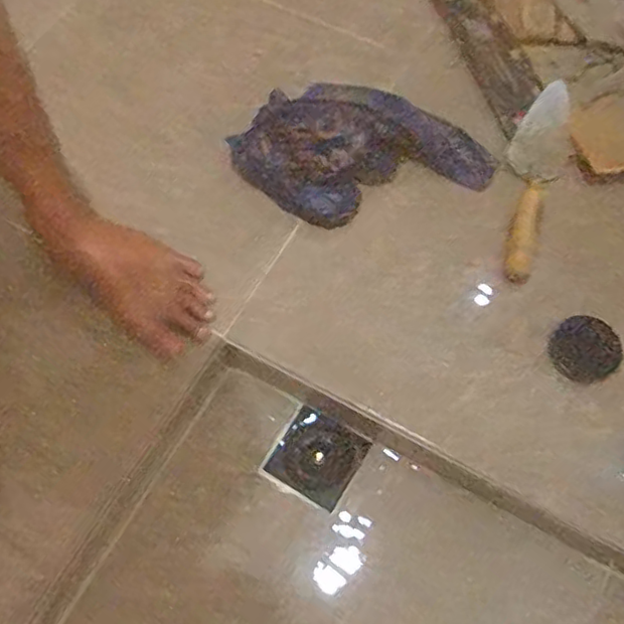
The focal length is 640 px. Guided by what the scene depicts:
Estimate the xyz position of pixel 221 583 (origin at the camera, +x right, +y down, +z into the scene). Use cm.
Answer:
(-10.2, 30.8, 73.1)

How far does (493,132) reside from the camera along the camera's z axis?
2.851 feet

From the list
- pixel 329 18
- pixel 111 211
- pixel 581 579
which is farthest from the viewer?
pixel 329 18

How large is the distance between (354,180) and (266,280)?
0.164 meters

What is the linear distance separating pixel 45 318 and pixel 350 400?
1.180 feet

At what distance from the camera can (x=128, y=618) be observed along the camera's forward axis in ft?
2.351

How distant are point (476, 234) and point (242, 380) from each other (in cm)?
34.4

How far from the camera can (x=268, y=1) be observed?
98.5 centimetres

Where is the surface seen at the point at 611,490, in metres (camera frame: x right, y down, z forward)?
(0.320, 0.191, 0.689)

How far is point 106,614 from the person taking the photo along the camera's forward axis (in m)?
0.715

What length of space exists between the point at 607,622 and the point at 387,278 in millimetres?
449

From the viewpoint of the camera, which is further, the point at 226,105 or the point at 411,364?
the point at 226,105

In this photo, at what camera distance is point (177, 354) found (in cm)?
73.8

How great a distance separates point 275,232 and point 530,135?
0.365 meters

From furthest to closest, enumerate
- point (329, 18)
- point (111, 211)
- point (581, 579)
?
point (329, 18), point (111, 211), point (581, 579)

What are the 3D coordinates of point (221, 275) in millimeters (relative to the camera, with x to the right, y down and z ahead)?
(-111, -45, 792)

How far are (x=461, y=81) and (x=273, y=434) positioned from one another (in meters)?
0.557

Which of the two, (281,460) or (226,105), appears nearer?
(281,460)

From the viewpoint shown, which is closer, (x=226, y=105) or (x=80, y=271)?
(x=80, y=271)

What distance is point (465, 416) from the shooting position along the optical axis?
728 mm

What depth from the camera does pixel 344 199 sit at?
79.5 cm

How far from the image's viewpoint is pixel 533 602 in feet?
2.342

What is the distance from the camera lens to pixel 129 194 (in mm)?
828
